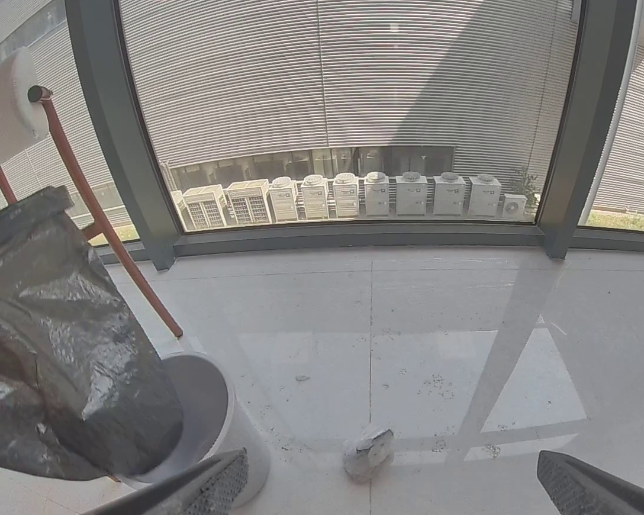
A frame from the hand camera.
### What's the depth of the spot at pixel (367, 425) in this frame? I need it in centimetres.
56.0

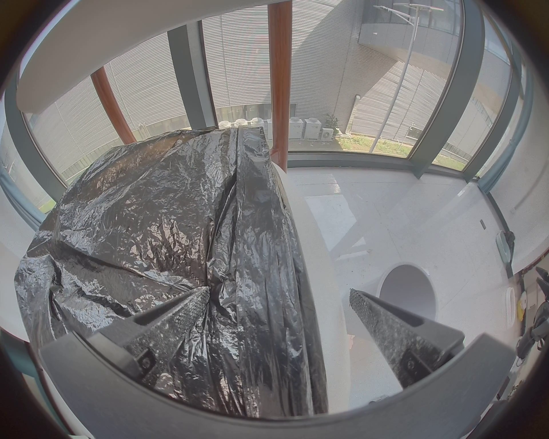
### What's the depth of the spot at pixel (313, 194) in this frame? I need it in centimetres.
69.9

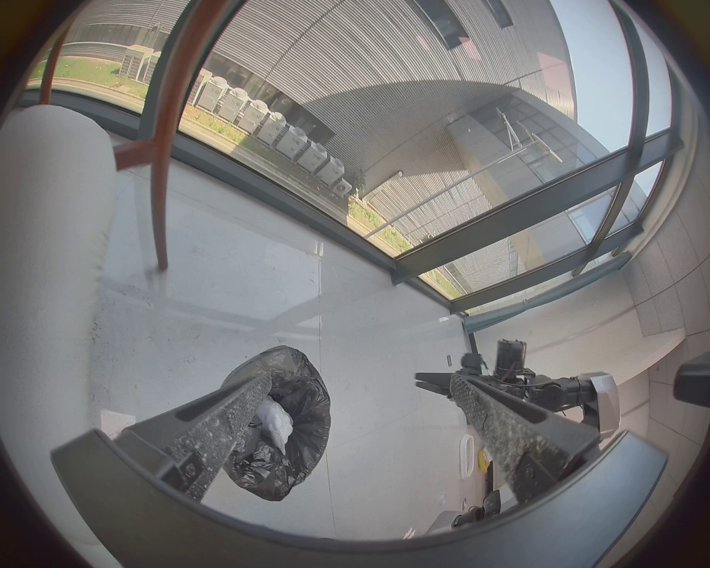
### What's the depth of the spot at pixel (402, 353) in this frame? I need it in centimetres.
111.5

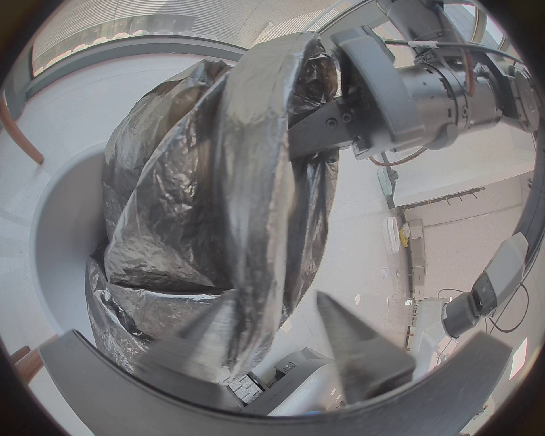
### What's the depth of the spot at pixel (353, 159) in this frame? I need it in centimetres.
103.7

